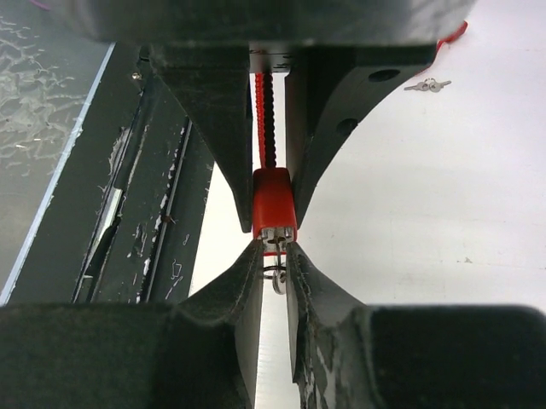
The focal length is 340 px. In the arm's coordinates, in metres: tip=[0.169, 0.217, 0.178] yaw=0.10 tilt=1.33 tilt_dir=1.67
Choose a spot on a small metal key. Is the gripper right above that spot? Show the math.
Small metal key: at (275, 271)
Spot straight below the gripper: (274, 249)
Offset right in the picture ≈ 0.000 m
Offset up in the picture ≈ -0.007 m
Picture right, in the arm's axes = (cos(yaw), sin(yaw)) = (cos(0.10), sin(0.10)) = (0.995, 0.100)
Picture up, in the arm's axes = (-sin(yaw), cos(yaw)) = (-0.100, 0.995)
Move = offset right · picture right + offset up · picture up = 0.000 · (0.995, 0.100) + (-0.007) · (-0.100, 0.995) = (0.001, -0.007) m
New position = tip + move = (0.169, 0.217) + (0.001, -0.007) = (0.170, 0.210) m
Length of the move = √(0.001² + (-0.007)²) = 0.007 m
Lined up (within 0.02 m)? 0.007 < 0.02, so yes
